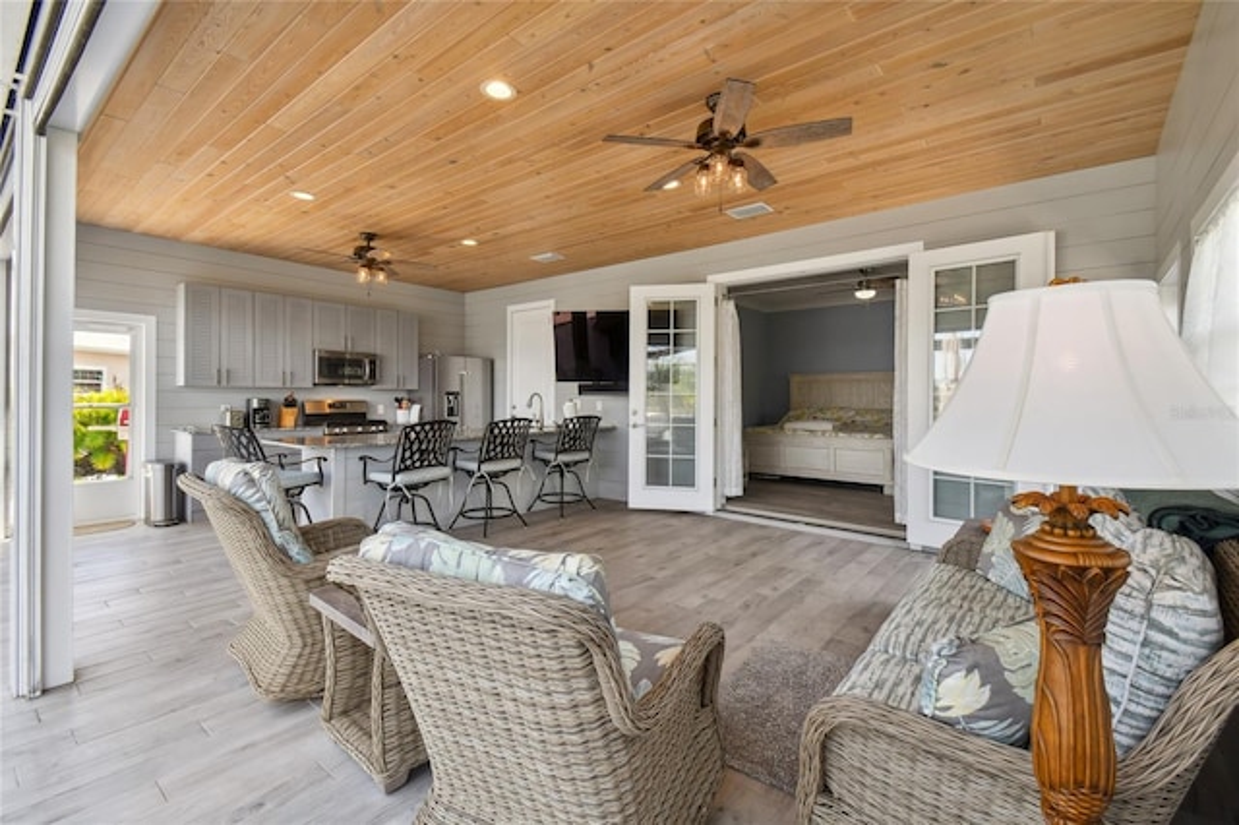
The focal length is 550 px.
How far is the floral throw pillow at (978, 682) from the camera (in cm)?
109.8
